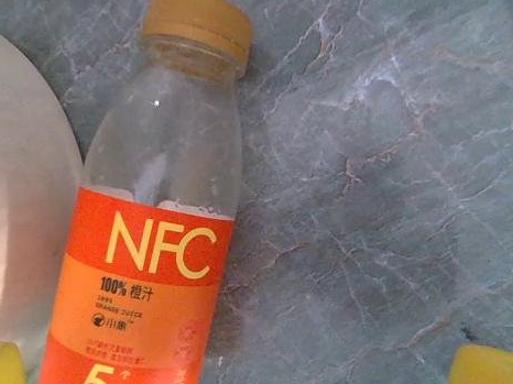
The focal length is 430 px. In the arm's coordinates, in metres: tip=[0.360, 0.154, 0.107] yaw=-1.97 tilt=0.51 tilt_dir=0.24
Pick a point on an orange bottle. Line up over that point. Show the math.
Orange bottle: at (151, 230)
Going straight down, the gripper lands at: (305, 275)
Offset right in the image: about -0.038 m
Offset up in the image: about 0.024 m
Image right, in the arm's axes = (cos(yaw), sin(yaw)) = (cos(-1.97), sin(-1.97)) = (-0.389, -0.921)
Image up, in the arm's axes = (-sin(yaw), cos(yaw)) = (0.921, -0.389)
Move = offset right * image right + offset up * image up = -0.038 * (-0.389, -0.921) + 0.024 * (0.921, -0.389) = (0.037, 0.026) m
Goal = tip + move = (0.360, 0.154) + (0.037, 0.026) = (0.397, 0.180) m
Distance to move = sqrt(0.037^2 + 0.026^2) = 0.045 m
Lined up before the move (within 0.02 m)? 0.045 >= 0.02, so no
